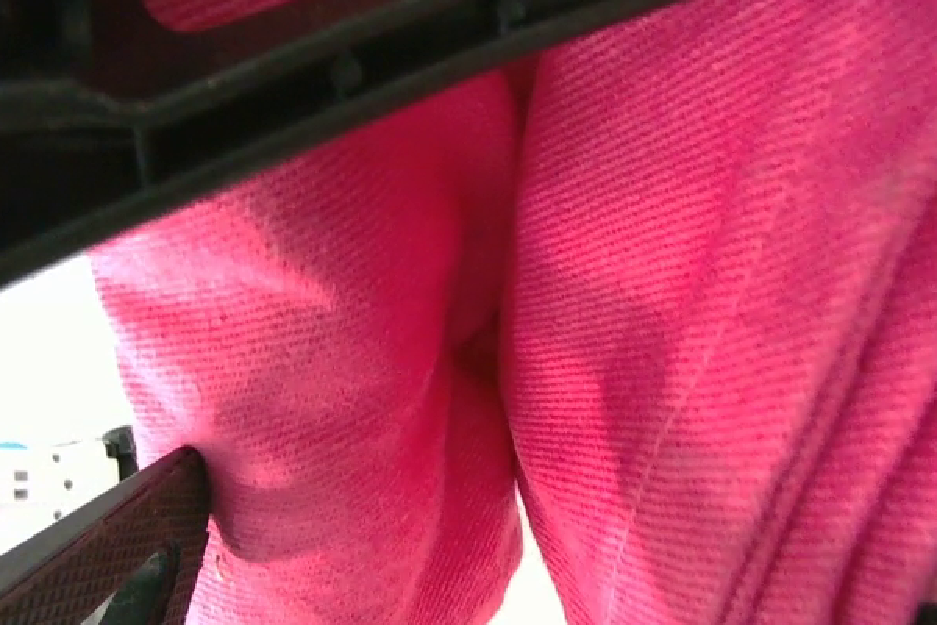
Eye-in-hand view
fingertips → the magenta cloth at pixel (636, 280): 4.1 cm
